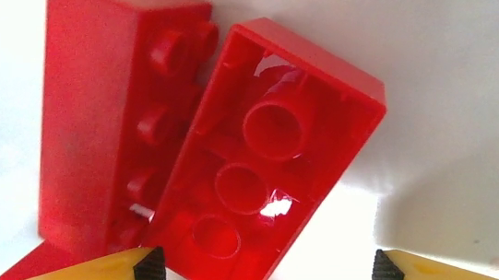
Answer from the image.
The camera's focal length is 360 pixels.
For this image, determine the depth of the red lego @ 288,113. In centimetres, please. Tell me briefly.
The distance from the camera to the red lego @ 288,113 is 7.4 cm.
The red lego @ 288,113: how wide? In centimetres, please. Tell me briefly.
The red lego @ 288,113 has a width of 3.2 cm.
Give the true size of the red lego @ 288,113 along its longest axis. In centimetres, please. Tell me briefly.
Judging from the image, the red lego @ 288,113 is about 6.7 cm long.
